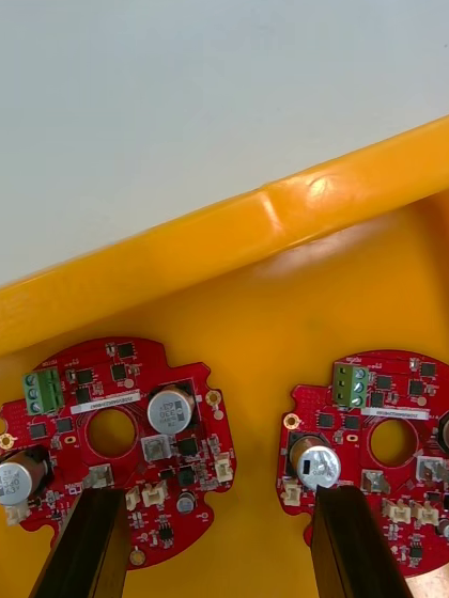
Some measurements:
[request] Find the distance between point (2, 543) and the camera. [cm] Reply in plain English.
[reply] It's roughly 17.7cm from the lens.
[request] What's the camera depth reading for the bin wall located at (244, 223) (cm)? Reply in plain English.
[reply] The camera is 10.0cm from the bin wall located at (244, 223).
[request] what is distance between the bin wall located at (244, 223) and point (347, 415)
[cm] Reply in plain English.
[reply] Looks like 10.4cm.
[request] distance camera point (347, 415)
[cm] Reply in plain English.
[reply] Roughly 16.8cm from the viewpoint.
[request] Give the 3D distance separating point (211, 141) and point (344, 24). [cm] Reply in plain English.
[reply] Best guess: 6.8cm.
[request] Can you tell how far point (380, 345) is from the camera (cm)? Reply in plain English.
[reply] That's 17.2cm.
